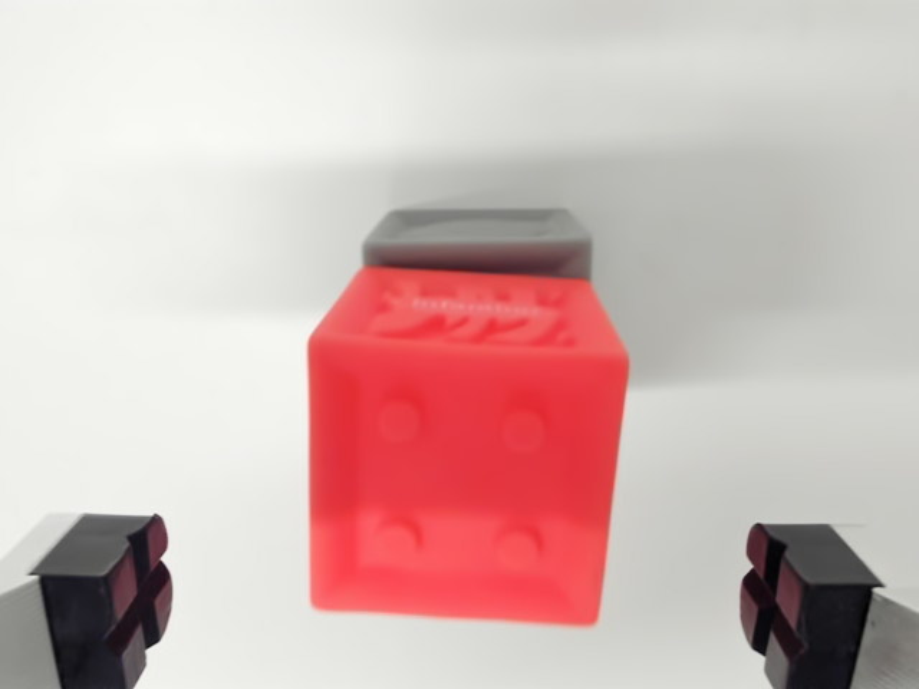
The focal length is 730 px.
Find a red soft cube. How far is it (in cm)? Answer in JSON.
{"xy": [467, 391], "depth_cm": 12.5}
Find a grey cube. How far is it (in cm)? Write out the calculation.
Location: (503, 240)
Edges: (371, 232), (591, 245)
Apparent span = sqrt((591 - 371)**2 + (245 - 232)**2) = 220 px
True span ~ 5.5 cm
Depth = focal length * true span / apparent span = 730 * 5.5 / 220 = 18.2 cm
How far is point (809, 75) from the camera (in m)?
0.21
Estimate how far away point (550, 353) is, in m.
0.12
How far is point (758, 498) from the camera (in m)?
0.24
